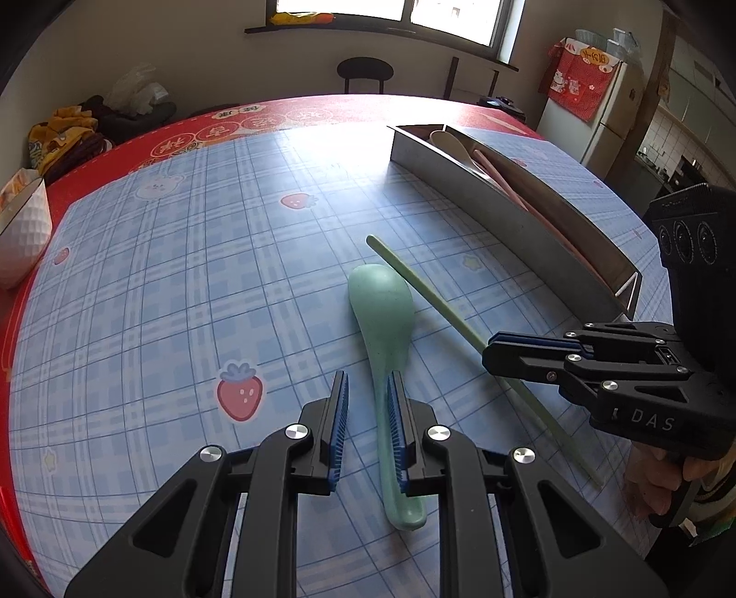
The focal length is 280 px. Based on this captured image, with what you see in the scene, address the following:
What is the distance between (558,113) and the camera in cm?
119.7

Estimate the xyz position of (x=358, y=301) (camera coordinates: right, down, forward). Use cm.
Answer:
(-0.4, -0.3, 15.2)

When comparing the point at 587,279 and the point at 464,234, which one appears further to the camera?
the point at 464,234

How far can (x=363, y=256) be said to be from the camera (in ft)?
0.618

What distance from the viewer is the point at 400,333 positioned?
14.2 centimetres

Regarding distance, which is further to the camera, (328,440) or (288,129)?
(288,129)

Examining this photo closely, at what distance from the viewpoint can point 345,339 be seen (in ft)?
0.496

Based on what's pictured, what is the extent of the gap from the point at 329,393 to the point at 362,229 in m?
0.124

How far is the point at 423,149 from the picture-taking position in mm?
235

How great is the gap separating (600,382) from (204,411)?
17.8 centimetres

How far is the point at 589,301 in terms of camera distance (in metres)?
0.163

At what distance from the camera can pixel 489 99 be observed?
1065 millimetres

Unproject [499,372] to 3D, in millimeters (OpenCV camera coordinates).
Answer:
(71, 35, 135)

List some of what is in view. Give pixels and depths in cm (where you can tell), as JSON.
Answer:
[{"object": "bench", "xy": [193, 295], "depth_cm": 15.6}, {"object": "white dimpled bowl", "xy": [23, 230]}, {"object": "green spoon", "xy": [382, 313], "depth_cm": 14.3}]

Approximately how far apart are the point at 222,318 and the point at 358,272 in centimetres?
8.4

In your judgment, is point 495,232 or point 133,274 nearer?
point 133,274

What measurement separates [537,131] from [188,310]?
2.166 metres

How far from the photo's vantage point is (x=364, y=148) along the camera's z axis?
0.970ft
